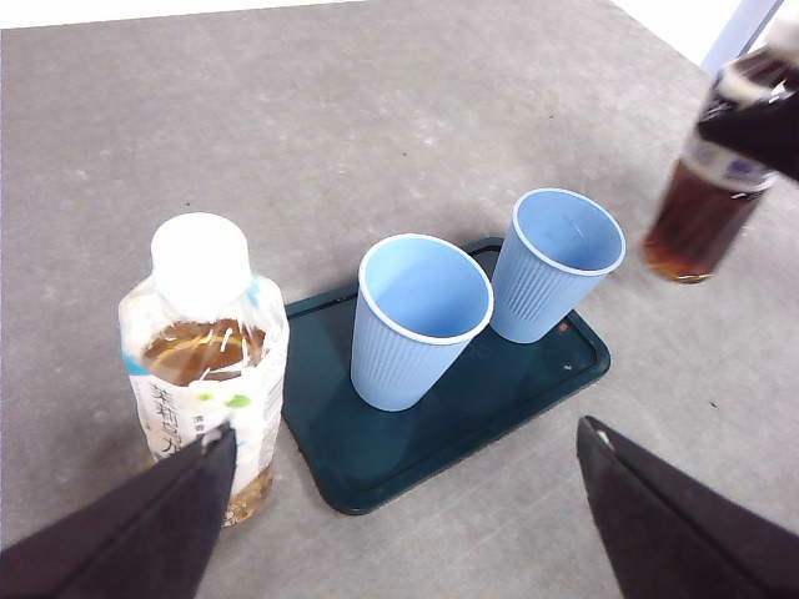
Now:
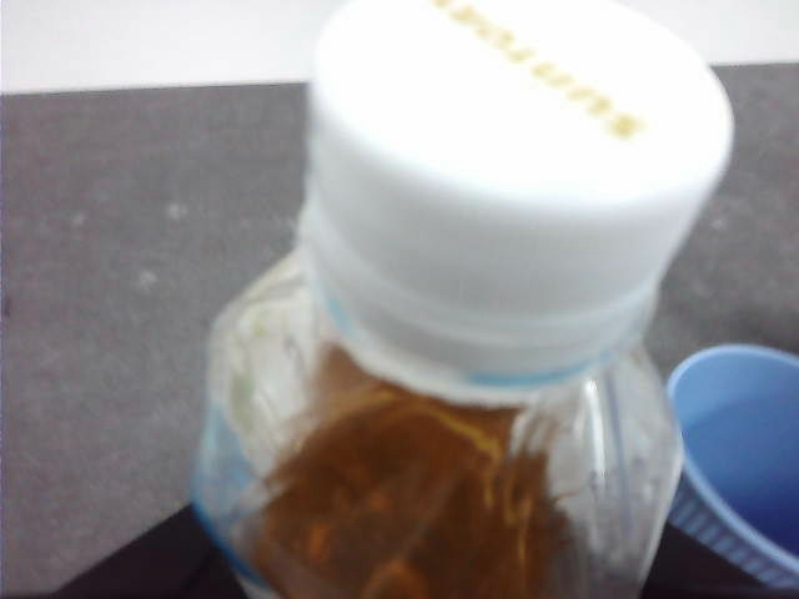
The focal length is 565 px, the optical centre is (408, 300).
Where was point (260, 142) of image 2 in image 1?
[27, 96]
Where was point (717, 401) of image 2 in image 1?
[397, 268]
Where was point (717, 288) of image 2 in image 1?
[425, 191]
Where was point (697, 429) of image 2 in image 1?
[390, 286]
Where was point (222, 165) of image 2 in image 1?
out of view
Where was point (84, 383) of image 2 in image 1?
out of view
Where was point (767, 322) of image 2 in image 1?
[456, 211]
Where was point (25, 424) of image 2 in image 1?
out of view
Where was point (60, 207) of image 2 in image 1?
out of view
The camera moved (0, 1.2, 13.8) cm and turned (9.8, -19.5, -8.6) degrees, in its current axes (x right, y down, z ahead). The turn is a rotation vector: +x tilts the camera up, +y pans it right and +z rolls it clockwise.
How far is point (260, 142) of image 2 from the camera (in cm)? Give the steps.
Same point in image 1: (27, 96)
Lens distortion: small
Without the rotation = (27, 96) rotated by (-9.8, 19.5, 8.6) degrees = (293, 188)
Shift in y = 188 − 142 = 46 px
Pixels from centre = 188 − 300 = -112 px
Depth = (focal length × move down − pixels from centre × move ahead) ÷ shift = (565 × 1.2 − (-112) × 13.8) ÷ 46 = (678 − (-1545.6)) ÷ 46 = 2223.6 ÷ 46 = 48.3 cm
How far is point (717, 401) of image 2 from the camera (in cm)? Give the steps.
Same point in image 1: (397, 268)
Lens distortion: small
Without the rotation = (397, 268) rotated by (-9.8, 19.5, 8.6) degrees = (594, 380)
Shift in x = 594 − 717 = -123 px
Pixels from centre = 594 − 408 = 186 px
Depth = (focal length × move right − pixels from centre × move ahead) ÷ shift = (565 × 0 − 186 × 13.8) ÷ (-123) = (0 − 2566.8) ÷ (-123) = -2566.8 ÷ (-123) = 20.9 cm
